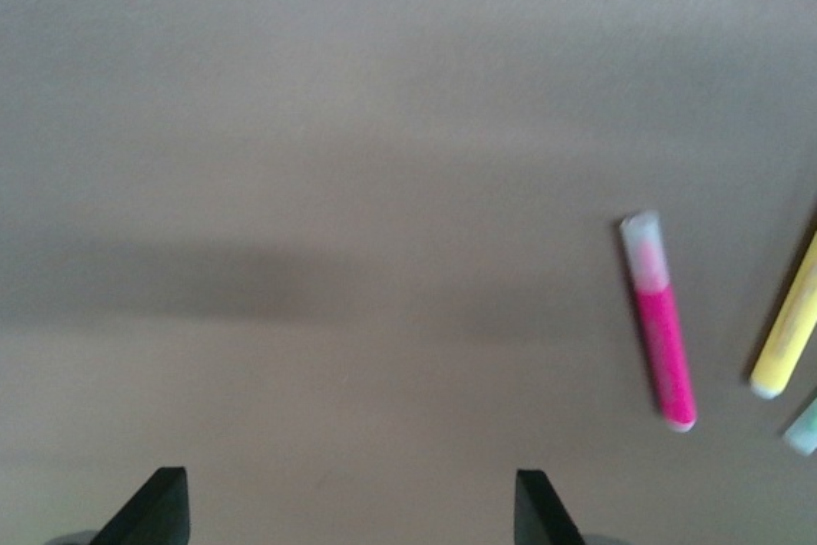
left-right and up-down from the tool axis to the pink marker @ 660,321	5.7 in right; 1.5 in up.
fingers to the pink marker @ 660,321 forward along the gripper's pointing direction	4.3 in.
